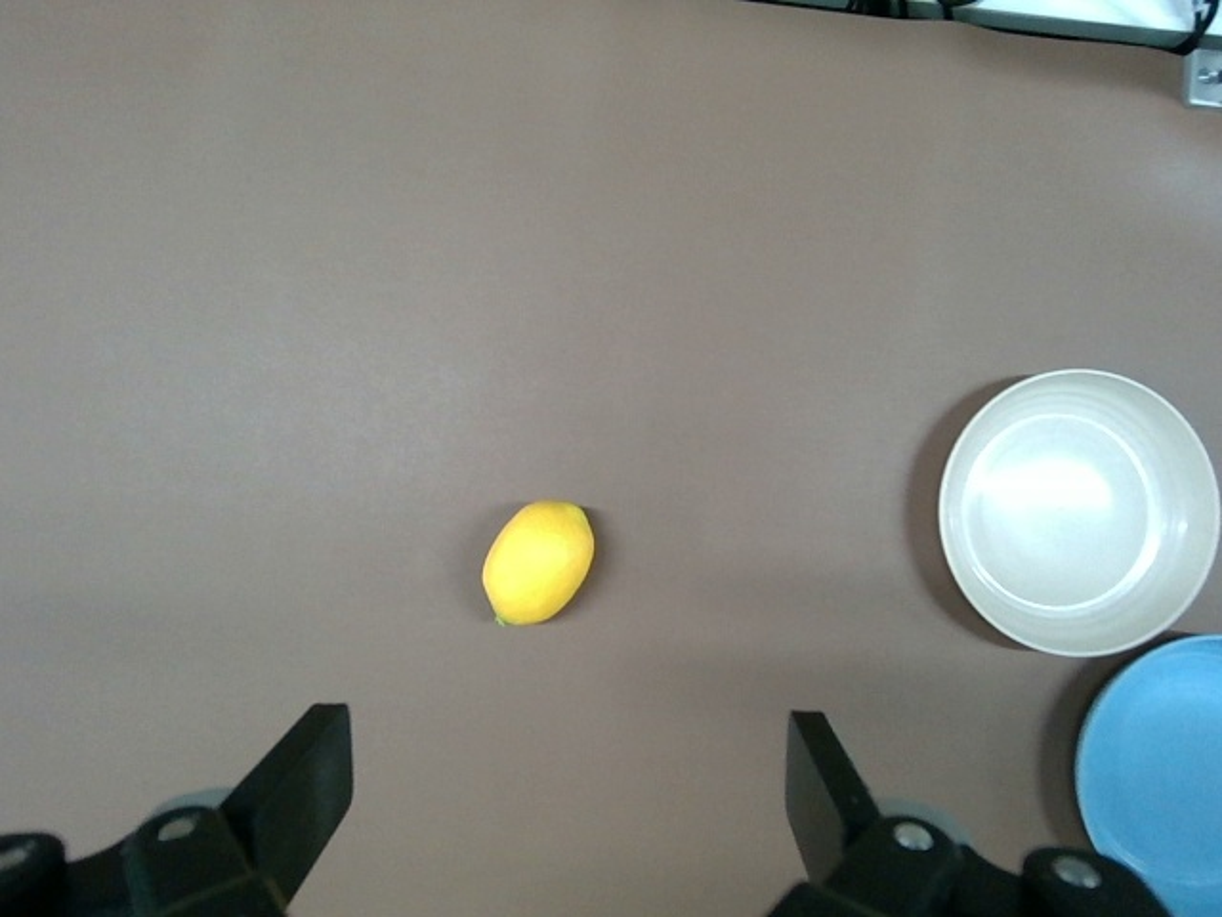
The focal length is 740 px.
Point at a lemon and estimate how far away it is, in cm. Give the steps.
Pixel: (537, 564)
Edge pixels: (538, 501), (538, 621)
Span in pixels = 621 - 501 = 120 px
Physical span ≈ 7.7 cm
Depth = focal length × physical span / span in pixels = 740 × 7.7 / 120 = 47.5 cm
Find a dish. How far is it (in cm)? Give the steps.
Pixel: (1079, 486)
Edge pixels: (1079, 369), (1079, 654)
Span in pixels = 654 - 369 = 285 px
Physical span ≈ 19.7 cm
Depth = focal length × physical span / span in pixels = 740 × 19.7 / 285 = 51.2 cm
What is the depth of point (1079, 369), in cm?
53.2
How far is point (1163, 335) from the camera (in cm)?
53.5
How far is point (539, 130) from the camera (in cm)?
52.5
